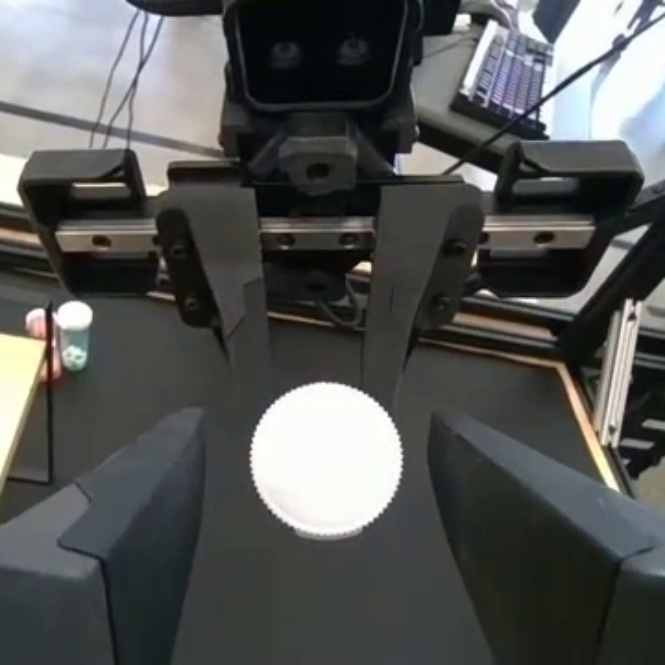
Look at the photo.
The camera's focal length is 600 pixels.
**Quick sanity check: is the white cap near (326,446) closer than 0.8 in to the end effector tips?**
yes

